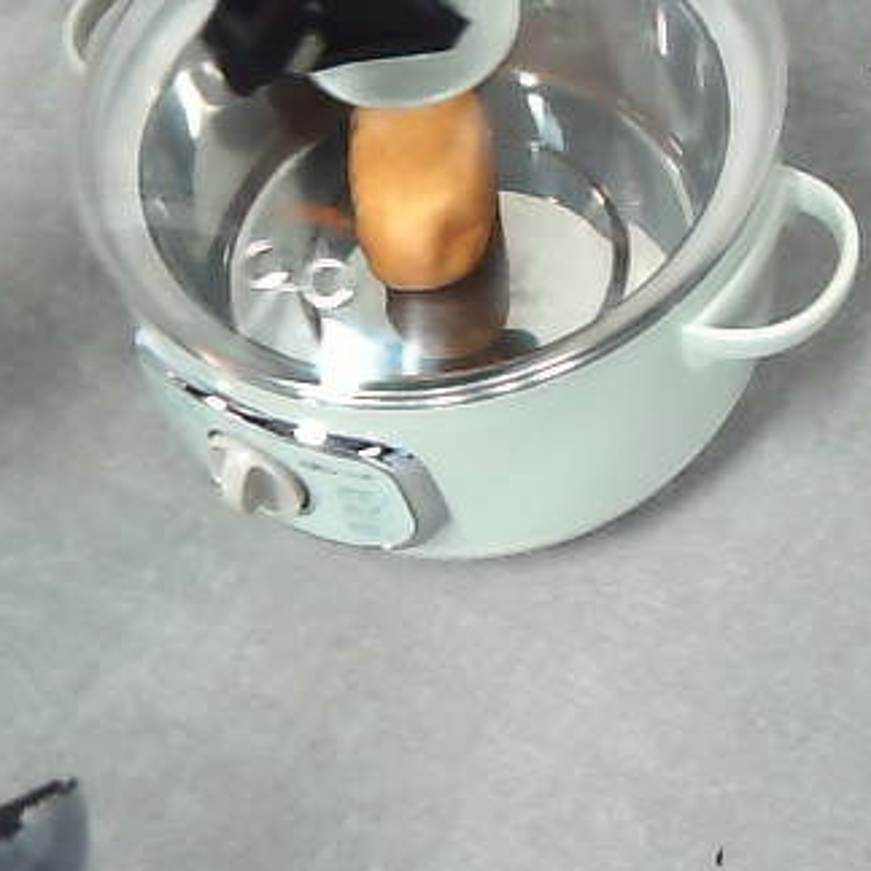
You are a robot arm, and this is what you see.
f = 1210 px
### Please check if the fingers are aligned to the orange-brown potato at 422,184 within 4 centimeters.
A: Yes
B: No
B: No

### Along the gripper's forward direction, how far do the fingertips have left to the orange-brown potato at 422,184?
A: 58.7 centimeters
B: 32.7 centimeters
B: 32.7 centimeters

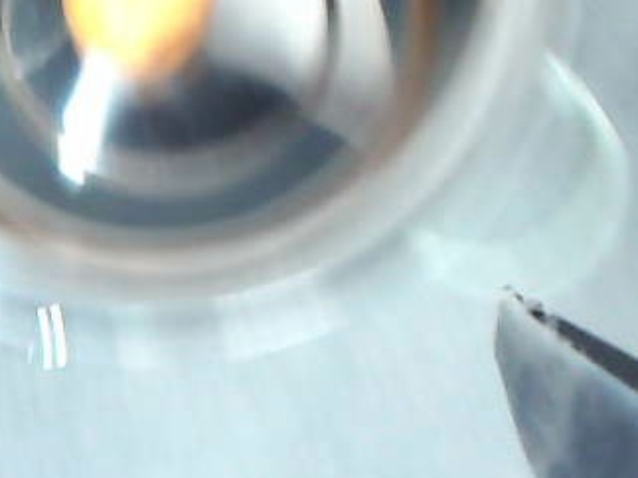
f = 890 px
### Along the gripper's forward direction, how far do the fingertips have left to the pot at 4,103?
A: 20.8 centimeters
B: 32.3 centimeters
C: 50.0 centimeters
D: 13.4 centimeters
A: 20.8 centimeters

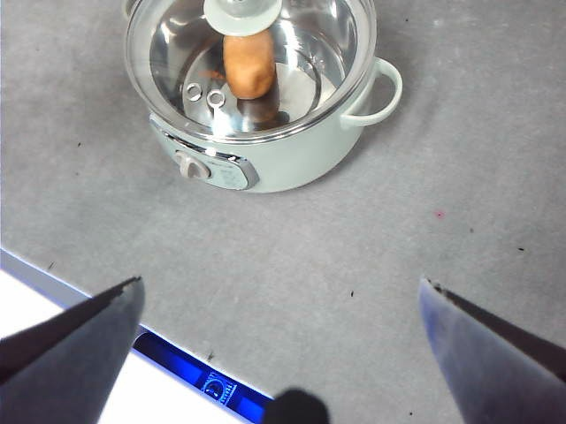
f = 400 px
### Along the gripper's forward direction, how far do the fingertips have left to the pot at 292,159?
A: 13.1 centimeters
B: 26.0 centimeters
B: 26.0 centimeters

